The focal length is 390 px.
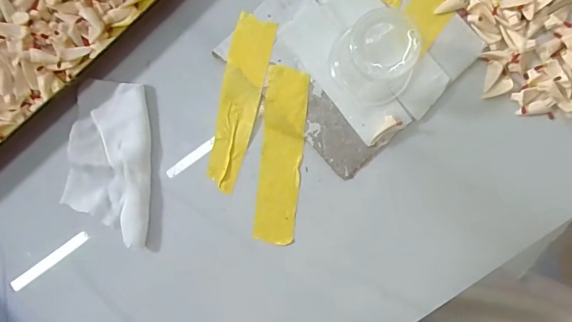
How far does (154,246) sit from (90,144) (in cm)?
5.8

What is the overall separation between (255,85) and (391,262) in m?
0.107

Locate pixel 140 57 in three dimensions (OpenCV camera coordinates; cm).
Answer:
(-7.0, -5.0, 18.9)

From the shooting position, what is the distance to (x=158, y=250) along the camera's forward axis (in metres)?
0.193

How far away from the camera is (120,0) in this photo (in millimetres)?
187

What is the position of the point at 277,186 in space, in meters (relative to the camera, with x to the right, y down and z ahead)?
(-0.004, 0.012, 0.192)

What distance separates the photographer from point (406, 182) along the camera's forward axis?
0.187 metres

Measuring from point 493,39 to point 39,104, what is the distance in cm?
21.3

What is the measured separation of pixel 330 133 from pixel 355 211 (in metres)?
0.040

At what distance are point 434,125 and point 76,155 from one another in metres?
0.170

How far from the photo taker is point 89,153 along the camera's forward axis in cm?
18.9

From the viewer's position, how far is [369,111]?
18.2cm

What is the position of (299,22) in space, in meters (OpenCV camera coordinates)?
(0.006, -0.064, 0.183)

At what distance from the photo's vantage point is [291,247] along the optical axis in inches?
7.49

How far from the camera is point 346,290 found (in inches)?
7.50

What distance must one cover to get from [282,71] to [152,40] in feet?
0.212

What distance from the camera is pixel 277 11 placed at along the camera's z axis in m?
0.187

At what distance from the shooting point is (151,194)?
0.630ft
